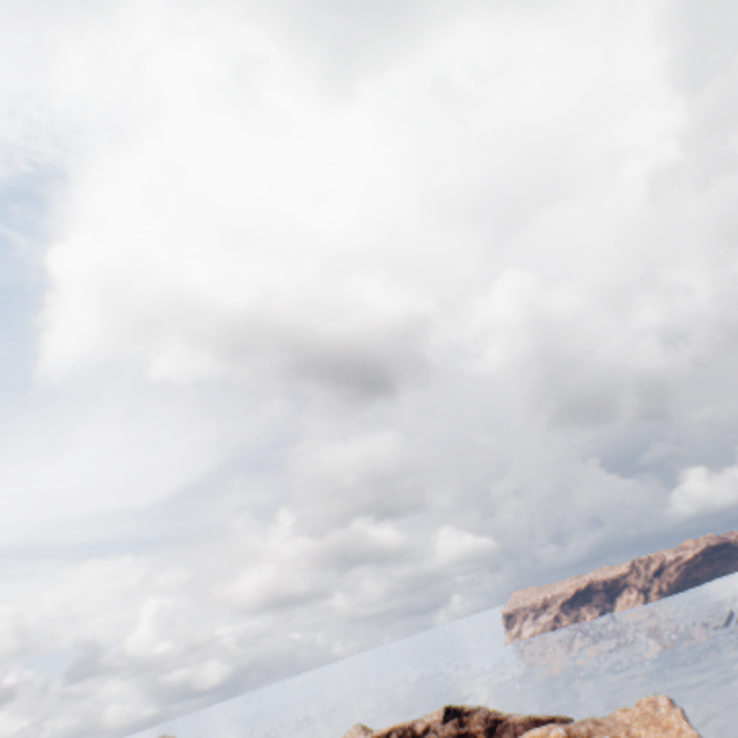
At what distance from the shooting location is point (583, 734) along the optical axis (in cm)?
6740

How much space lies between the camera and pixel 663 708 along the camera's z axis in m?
66.3

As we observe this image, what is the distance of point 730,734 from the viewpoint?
72.1 metres

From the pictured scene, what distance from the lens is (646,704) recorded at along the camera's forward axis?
69.6 m
